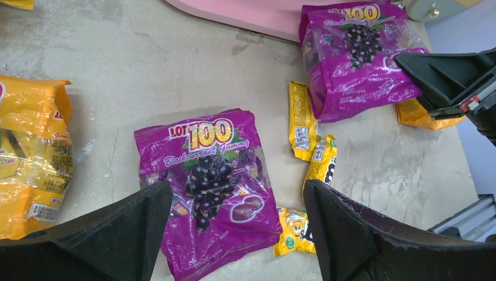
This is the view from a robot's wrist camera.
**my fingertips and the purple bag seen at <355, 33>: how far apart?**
27.3cm

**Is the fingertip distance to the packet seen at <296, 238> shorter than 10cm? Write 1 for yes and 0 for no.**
0

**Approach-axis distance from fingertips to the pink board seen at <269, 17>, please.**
31.4cm

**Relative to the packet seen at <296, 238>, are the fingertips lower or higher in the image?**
higher

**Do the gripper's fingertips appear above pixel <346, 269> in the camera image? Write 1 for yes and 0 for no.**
1

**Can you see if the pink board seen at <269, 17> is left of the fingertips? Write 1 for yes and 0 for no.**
0

